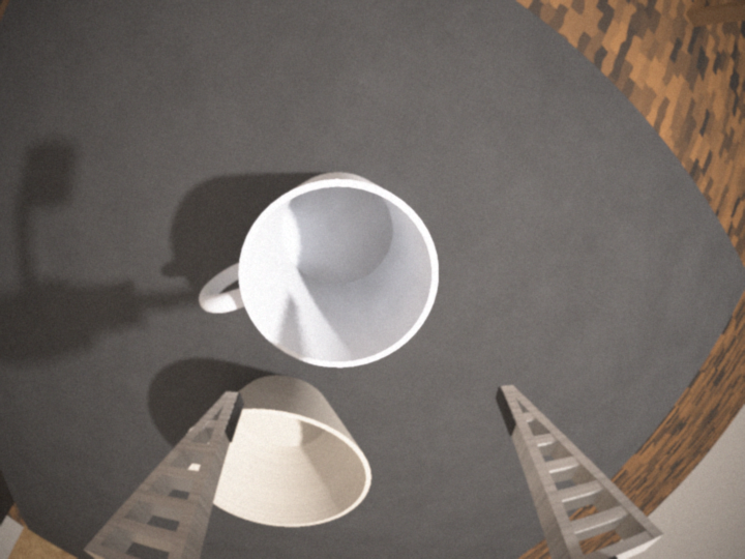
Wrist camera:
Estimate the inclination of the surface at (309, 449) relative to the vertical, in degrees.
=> 22 degrees
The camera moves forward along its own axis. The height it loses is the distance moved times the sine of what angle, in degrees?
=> 68 degrees
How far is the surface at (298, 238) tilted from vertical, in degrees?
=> 90 degrees
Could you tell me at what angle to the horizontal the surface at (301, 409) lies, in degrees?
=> 70 degrees
